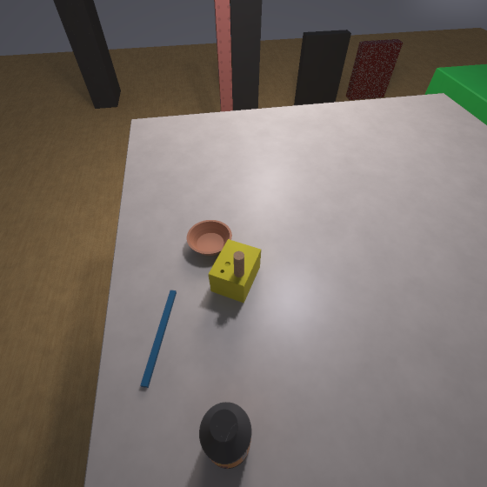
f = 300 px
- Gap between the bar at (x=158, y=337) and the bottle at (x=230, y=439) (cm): 11.1
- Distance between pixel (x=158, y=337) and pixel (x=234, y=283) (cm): 15.5
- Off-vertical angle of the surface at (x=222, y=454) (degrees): 35
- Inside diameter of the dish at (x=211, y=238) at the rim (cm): 8.3
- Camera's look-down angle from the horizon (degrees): 50
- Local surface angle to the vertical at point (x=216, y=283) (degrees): 0
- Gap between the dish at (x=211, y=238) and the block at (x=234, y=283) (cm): 0.6
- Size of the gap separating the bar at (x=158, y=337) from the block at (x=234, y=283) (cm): 6.4
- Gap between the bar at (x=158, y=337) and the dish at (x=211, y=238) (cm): 8.5
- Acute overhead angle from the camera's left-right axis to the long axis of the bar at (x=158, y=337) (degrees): 83
